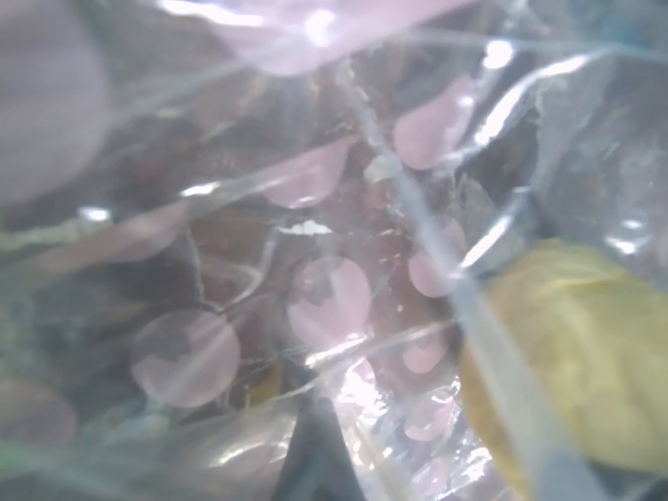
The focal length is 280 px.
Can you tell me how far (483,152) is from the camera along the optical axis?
9.8 centimetres

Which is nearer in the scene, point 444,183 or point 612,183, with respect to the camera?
point 444,183

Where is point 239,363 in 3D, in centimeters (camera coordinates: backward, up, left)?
(-8.2, -3.2, 2.8)

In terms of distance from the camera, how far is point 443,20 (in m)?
0.077

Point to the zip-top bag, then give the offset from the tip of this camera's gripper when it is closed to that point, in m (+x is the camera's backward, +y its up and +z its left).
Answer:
(306, 217), offset (0.018, 0.058, 0.001)

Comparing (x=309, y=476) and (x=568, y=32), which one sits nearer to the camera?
(x=309, y=476)

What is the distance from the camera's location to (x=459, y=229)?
0.344 ft

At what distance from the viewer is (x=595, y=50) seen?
0.348 ft

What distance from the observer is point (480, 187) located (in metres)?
0.103

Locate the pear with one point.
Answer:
[588, 368]

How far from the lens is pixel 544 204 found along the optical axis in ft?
0.402

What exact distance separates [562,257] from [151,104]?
0.116m

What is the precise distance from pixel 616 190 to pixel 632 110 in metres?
0.034

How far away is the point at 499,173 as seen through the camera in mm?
105

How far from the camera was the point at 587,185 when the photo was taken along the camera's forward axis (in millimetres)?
132

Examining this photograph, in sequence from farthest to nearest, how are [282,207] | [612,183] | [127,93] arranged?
[612,183]
[282,207]
[127,93]

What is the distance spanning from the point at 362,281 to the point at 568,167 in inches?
3.97

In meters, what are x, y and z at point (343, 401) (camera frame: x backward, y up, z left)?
(-0.099, -0.050, -0.003)

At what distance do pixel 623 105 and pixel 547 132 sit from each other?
4.6 centimetres
